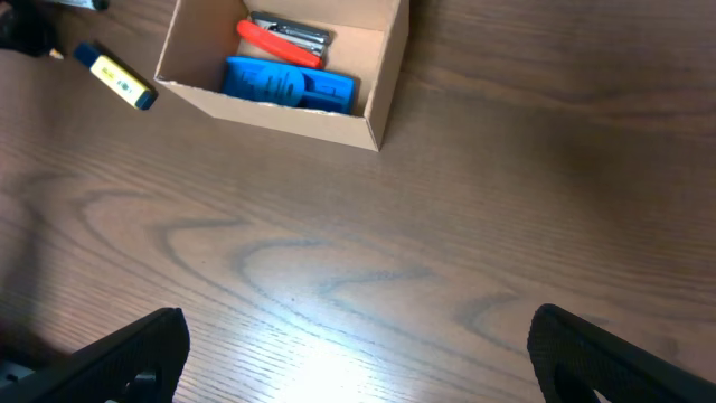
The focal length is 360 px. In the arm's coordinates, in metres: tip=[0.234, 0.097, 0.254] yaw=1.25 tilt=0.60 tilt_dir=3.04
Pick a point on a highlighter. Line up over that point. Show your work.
Highlighter: at (135, 93)
Spot straight below the gripper: (395, 276)
Gap right in the image ≈ -0.289 m
Gap up in the image ≈ 0.198 m
Image right, in the arm's axes = (cos(yaw), sin(yaw)) = (cos(1.25), sin(1.25)) = (0.315, 0.949)
Image up, in the arm's axes = (-sin(yaw), cos(yaw)) = (-0.949, 0.315)
Move = gap right × image right + gap up × image up = -0.289 × (0.315, 0.949) + 0.198 × (-0.949, 0.315) = (-0.279, -0.212) m
Target = tip + move = (0.234, 0.097) + (-0.279, -0.212) = (-0.045, -0.115) m
Length of the move = √((-0.279)² + (-0.212)²) = 0.350 m
Already lined up (within 0.02 m)? 0.350 ≥ 0.02, so no
